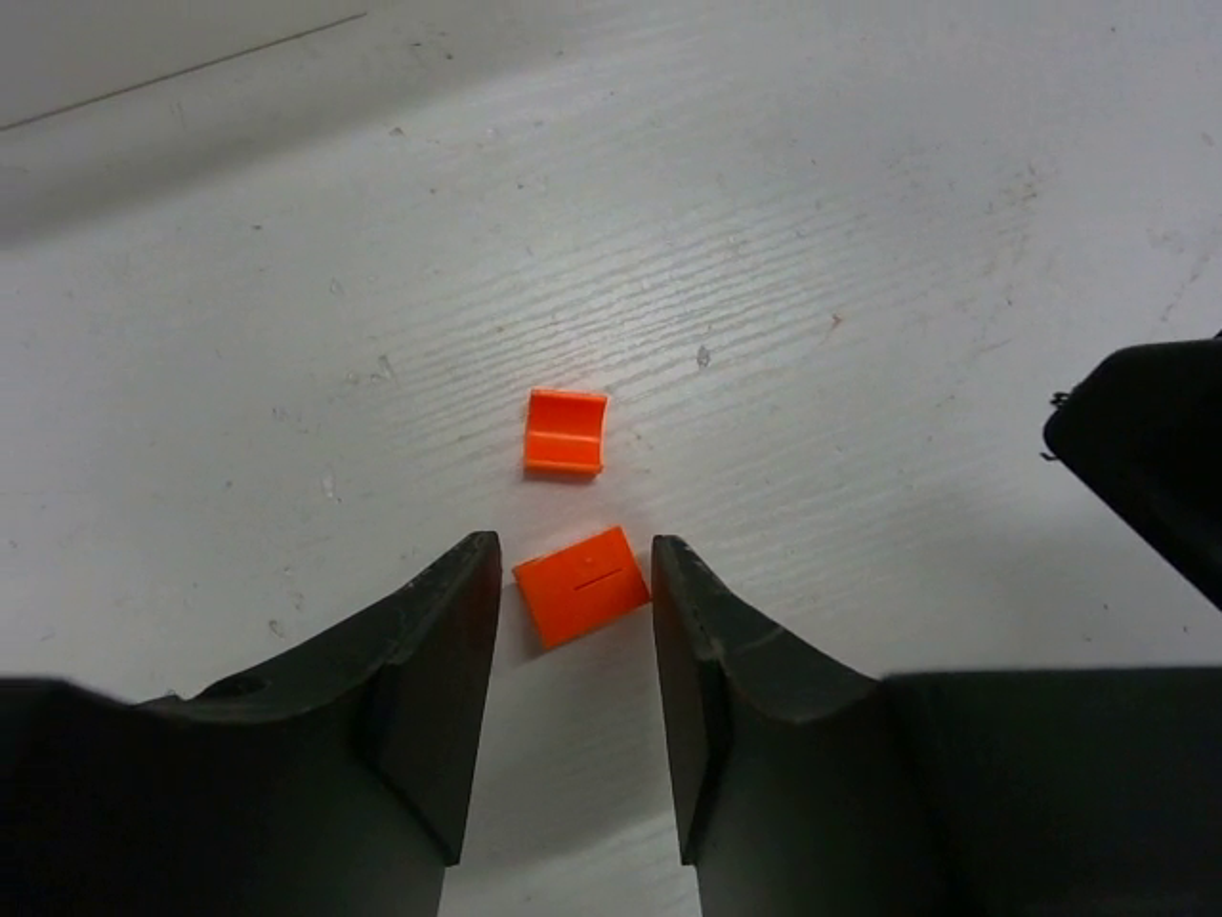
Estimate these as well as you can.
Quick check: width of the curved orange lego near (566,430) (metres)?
0.016 metres
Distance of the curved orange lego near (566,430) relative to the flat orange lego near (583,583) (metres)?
0.032 metres
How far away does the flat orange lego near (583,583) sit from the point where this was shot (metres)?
0.152 metres
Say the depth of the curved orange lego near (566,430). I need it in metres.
0.155 metres
